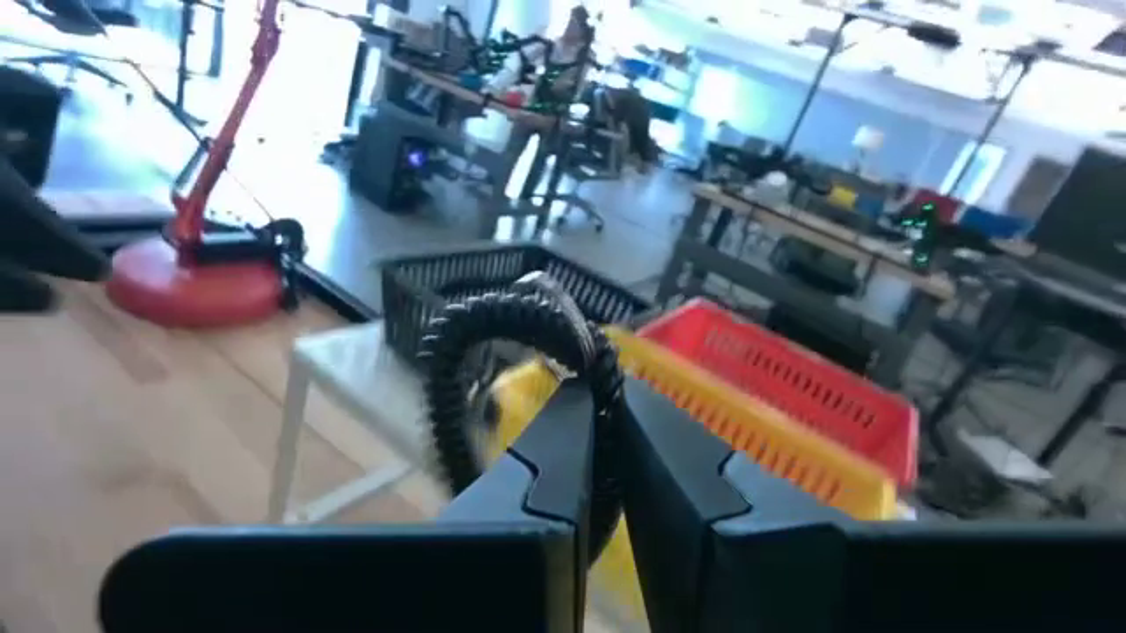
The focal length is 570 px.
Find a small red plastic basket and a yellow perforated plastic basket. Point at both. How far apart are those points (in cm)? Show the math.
Small red plastic basket: pixel (862, 415), depth: about 35.3 cm
Yellow perforated plastic basket: pixel (783, 447), depth: about 26.8 cm
Difference across the image: about 8.3 cm
Depth difference = 35.3 - 26.8 = 8.5 cm
Distance = sqrt(difference across the image^2 + depth difference^2) = sqrt(8.3^2 + 8.5^2) = 11.9 cm
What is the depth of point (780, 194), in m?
2.858
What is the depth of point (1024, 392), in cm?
331.3
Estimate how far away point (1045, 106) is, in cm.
309.8
